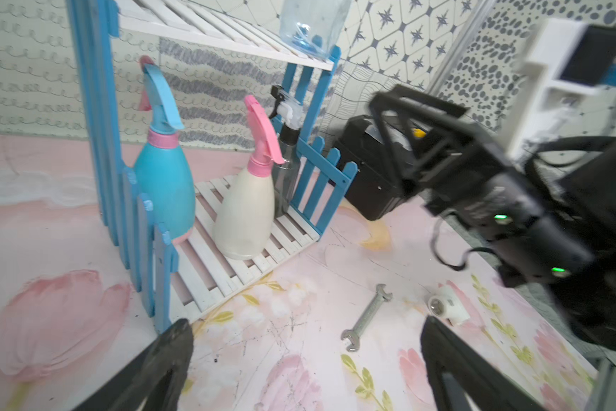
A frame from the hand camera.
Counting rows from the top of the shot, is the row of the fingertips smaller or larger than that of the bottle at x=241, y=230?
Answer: larger
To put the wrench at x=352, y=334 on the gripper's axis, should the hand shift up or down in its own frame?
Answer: down
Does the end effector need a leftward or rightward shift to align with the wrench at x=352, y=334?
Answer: right
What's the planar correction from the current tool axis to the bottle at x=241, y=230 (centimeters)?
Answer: 9.1 centimeters to the left / 10.2 centimeters down
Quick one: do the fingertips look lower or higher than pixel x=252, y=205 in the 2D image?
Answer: lower
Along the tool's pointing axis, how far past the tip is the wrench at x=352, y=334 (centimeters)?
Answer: 16.7 centimeters
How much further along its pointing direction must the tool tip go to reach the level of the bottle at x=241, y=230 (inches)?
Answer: 8.4 inches
